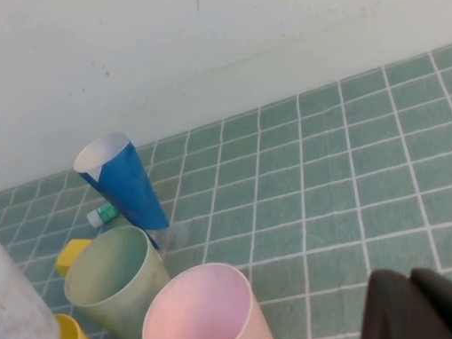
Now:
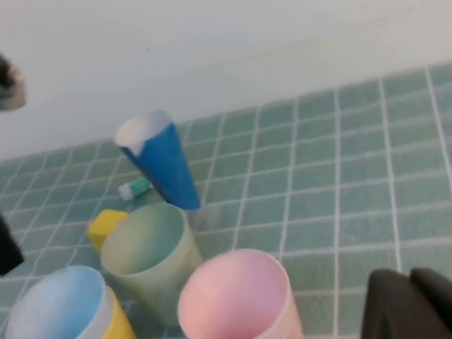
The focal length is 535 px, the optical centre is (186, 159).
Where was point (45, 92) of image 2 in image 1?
[7, 127]
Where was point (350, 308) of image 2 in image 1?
[323, 312]
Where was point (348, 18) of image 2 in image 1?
[297, 23]
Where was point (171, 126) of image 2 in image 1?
[130, 147]
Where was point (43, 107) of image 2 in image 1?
[6, 142]
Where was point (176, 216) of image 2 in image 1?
[139, 237]
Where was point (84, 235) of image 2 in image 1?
[54, 268]
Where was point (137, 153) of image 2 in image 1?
[96, 178]
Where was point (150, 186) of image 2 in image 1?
[117, 210]
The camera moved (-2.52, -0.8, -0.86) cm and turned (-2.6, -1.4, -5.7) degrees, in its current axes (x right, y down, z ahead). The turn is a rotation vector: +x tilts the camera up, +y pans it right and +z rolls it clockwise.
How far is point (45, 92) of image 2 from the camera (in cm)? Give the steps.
Match in image 1: (7, 127)
Lens distortion: small
With the camera's turn undone = (7, 127) rotated by (2.6, 1.4, 5.7) degrees = (26, 86)
Shift in x = 26 - 45 = -19 px
Pixels from centre = 26 - 186 = -160 px
Depth = (focal length * move right - pixels from centre * move ahead) / shift = (535 * (-2.52) - (-160) * (-0.86)) / (-19) = (-1348.2 - 137.6) / (-19) = -1485.8 / (-19) = 78.2 cm
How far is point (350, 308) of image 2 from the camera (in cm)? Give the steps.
Match in image 1: (323, 312)
Lens distortion: small
With the camera's turn undone = (323, 312) rotated by (2.6, 1.4, 5.7) degrees = (321, 300)
Shift in x = 321 - 350 = -29 px
Pixels from centre = 321 - 186 = 135 px
Depth = (focal length * move right - pixels from centre * move ahead) / shift = (535 * (-2.52) - 135 * (-0.86)) / (-29) = (-1348.2 - (-116.1)) / (-29) = -1232.1 / (-29) = 42.5 cm
